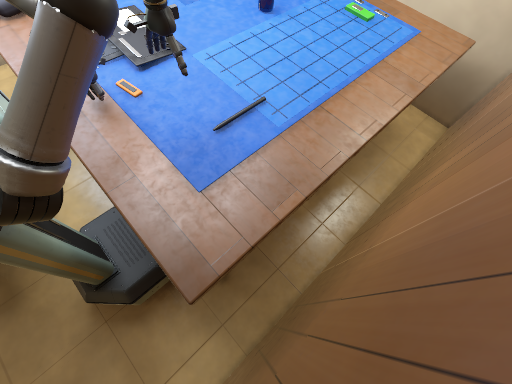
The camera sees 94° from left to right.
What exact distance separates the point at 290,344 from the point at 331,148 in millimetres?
758

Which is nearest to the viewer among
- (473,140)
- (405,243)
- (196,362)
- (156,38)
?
(405,243)

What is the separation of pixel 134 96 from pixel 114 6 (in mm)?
765

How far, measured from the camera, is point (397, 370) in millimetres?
305

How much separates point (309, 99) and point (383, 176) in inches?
43.91

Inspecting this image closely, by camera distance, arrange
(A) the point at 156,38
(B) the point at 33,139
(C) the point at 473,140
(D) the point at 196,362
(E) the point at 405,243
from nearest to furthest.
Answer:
1. (B) the point at 33,139
2. (E) the point at 405,243
3. (A) the point at 156,38
4. (C) the point at 473,140
5. (D) the point at 196,362

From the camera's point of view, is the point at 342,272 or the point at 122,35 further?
the point at 122,35

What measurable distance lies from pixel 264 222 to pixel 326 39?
1.176m

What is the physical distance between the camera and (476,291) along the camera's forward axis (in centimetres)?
30.3

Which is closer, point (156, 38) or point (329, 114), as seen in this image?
point (156, 38)

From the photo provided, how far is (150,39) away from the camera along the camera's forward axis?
2.392 ft

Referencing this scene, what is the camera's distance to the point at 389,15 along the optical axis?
5.085 ft

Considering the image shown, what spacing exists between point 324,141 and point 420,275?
2.303 feet

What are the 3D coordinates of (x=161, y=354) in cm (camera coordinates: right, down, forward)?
(-49.8, 85.7, 126.8)

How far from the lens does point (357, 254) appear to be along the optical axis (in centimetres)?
105.6

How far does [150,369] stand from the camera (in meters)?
1.236

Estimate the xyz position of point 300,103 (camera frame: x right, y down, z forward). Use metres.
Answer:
(0.208, -0.415, 1.126)

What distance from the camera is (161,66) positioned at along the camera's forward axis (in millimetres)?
1172

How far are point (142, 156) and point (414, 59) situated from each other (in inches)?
60.85

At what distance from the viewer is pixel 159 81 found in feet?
3.687

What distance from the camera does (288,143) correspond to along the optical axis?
1.024 m

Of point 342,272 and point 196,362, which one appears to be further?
point 196,362

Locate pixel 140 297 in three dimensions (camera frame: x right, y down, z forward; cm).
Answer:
(-58.9, 53.8, 122.5)
